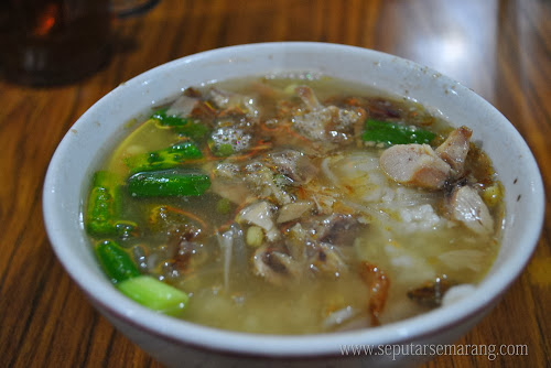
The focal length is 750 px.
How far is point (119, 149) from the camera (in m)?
0.297
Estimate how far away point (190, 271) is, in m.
0.253
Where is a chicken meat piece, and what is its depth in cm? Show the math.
Pixel: (414, 165)
Opposite edges: (380, 157), (449, 175)
Span in pixels = √((449 − 380)² + (175 − 157)²) = 71 px
True span ≈ 2.6 cm
Depth = focal length × true span / span in pixels = 750 × 2.6 / 71 = 27.5 cm
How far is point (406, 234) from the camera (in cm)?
26.5
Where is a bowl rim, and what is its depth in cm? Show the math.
Pixel: (285, 342)
Opposite edges: (52, 240), (528, 258)
Span in pixels = √((528 − 52)² + (258 − 240)²) = 476 px
True span ≈ 13.0 cm
Depth = focal length × true span / span in pixels = 750 × 13.0 / 476 = 20.5 cm
